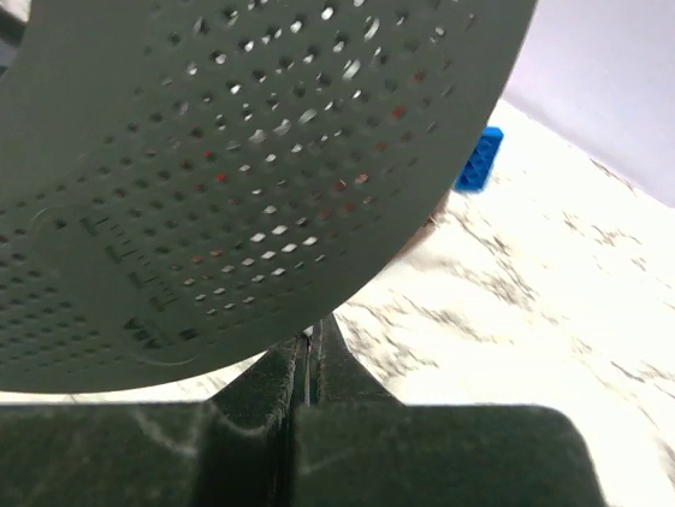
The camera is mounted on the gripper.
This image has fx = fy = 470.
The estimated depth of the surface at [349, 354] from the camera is 106 millimetres.
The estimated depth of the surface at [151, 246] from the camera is 92 millimetres.
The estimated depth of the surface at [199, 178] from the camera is 84 millimetres.
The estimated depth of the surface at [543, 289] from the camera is 447 millimetres.
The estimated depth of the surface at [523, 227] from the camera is 485 millimetres.
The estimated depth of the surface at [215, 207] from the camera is 87 millimetres.
